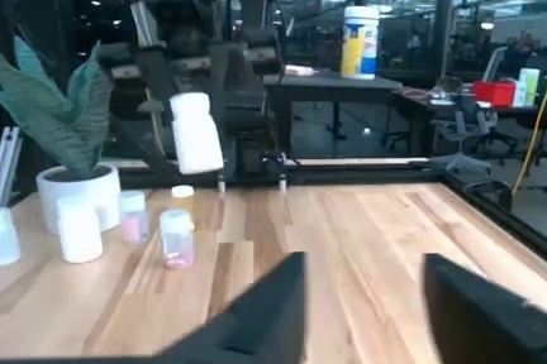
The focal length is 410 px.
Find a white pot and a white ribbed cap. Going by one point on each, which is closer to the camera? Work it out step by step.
White pot: at (100, 190), depth: about 52.8 cm
White ribbed cap: at (190, 104), depth: about 38.0 cm
Compare the depths: 38.0 < 52.8
Closer: white ribbed cap
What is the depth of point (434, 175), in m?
0.81
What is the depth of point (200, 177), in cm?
72.6
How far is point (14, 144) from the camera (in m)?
0.62
